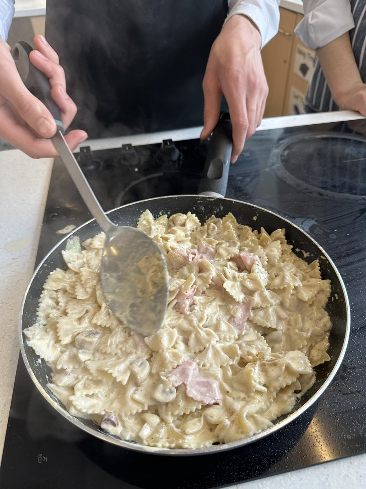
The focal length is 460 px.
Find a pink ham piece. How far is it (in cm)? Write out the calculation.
Location: (196, 383)
Opposite edges: (175, 368), (221, 401)
Size in pixels = √((221 - 175)² + (401 - 368)²) = 57 px
Physical size ≈ 4.6 cm
Distance = focal length × physical size / size in pixels = 460 × 4.6 / 57 = 37.1 cm
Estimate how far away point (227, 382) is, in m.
0.383
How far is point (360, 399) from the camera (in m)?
0.380
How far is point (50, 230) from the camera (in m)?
0.541
